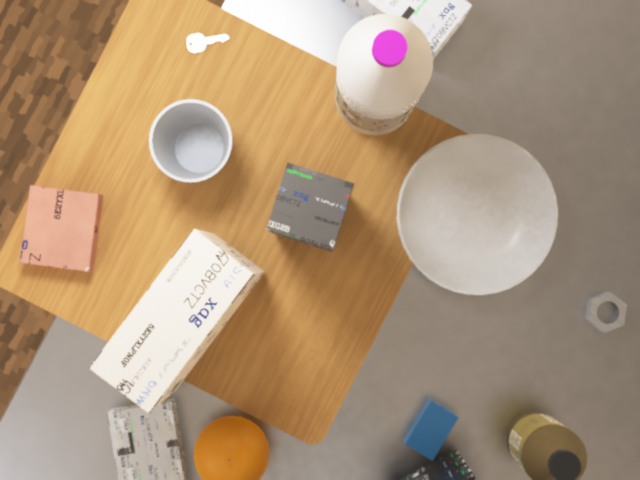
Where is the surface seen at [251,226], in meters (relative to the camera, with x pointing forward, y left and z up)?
(1.352, 0.076, 0.015)

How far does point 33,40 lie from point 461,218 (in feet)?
3.364

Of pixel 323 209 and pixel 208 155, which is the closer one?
pixel 323 209

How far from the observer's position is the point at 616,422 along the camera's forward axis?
1.348 metres

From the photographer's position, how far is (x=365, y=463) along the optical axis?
134.8 cm

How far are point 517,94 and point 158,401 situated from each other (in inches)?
20.78

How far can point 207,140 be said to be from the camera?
1349 millimetres

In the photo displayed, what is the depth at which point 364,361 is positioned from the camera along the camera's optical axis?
1.350 metres

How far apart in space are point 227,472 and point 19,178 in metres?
0.966

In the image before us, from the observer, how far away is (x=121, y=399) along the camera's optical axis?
1.350 m

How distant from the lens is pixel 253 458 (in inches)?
50.43

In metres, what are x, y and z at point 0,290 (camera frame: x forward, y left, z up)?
(2.075, 0.542, -0.086)

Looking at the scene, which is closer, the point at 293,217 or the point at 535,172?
the point at 293,217

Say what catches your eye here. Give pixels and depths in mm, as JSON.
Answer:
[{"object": "bottle", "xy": [546, 448], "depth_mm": 1209}, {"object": "block", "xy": [430, 429], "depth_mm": 1320}]

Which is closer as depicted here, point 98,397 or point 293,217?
point 293,217

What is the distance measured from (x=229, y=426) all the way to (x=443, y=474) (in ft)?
0.750

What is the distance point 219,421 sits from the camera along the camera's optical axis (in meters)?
1.300

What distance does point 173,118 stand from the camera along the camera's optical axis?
51.05 inches
